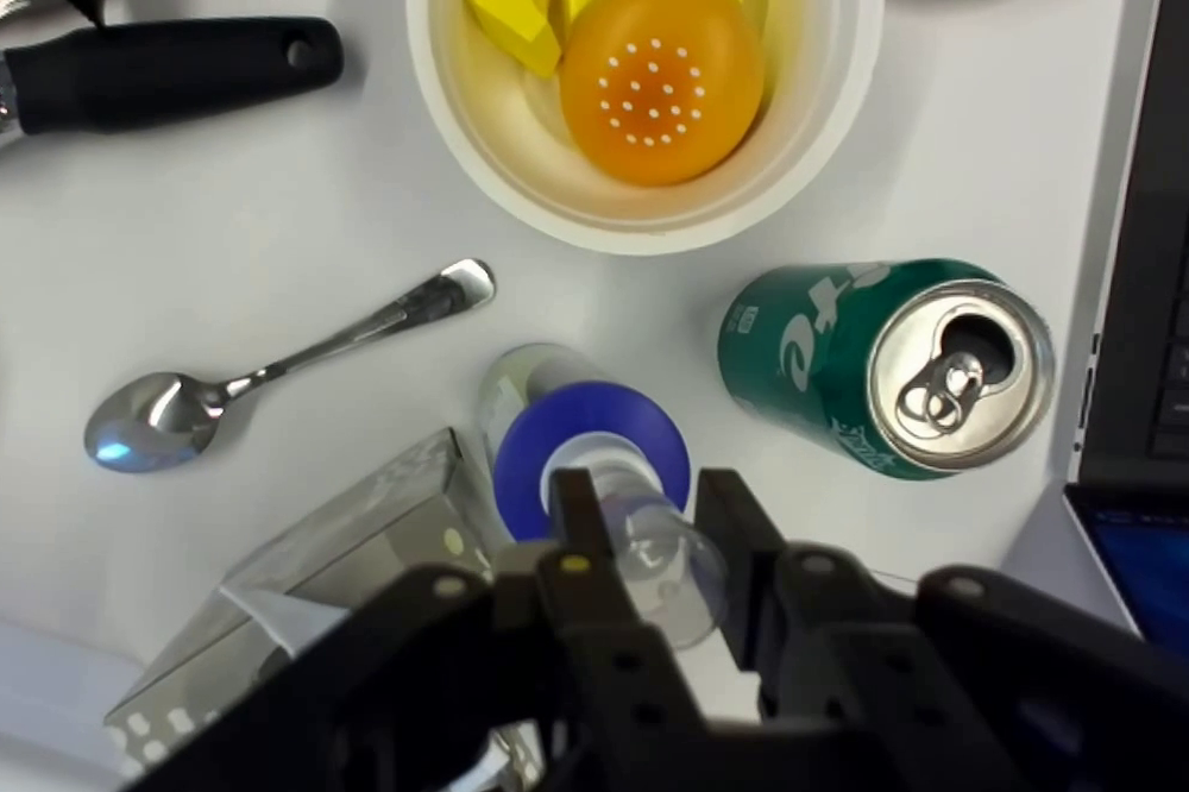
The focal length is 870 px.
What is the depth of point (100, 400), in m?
0.353
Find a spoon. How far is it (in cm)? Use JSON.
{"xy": [152, 426], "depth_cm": 34.8}
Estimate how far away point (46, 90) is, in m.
0.307
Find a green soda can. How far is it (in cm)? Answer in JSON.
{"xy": [887, 358], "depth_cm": 24.4}
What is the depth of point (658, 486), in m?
0.187
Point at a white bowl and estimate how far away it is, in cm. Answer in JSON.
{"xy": [491, 102], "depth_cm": 32.0}
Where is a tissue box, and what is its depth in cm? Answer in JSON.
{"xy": [416, 519], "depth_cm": 23.3}
